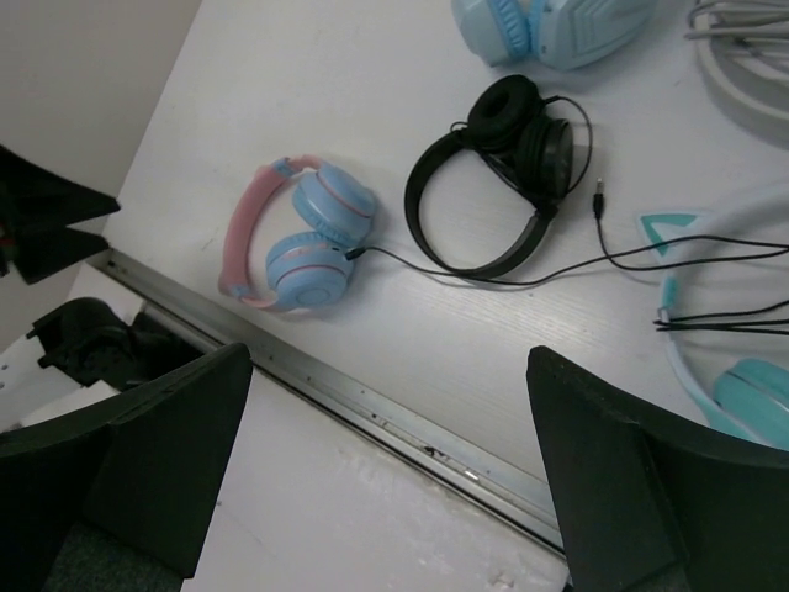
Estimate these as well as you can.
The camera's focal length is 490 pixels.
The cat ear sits 29.0 cm from the gripper's fingertips.
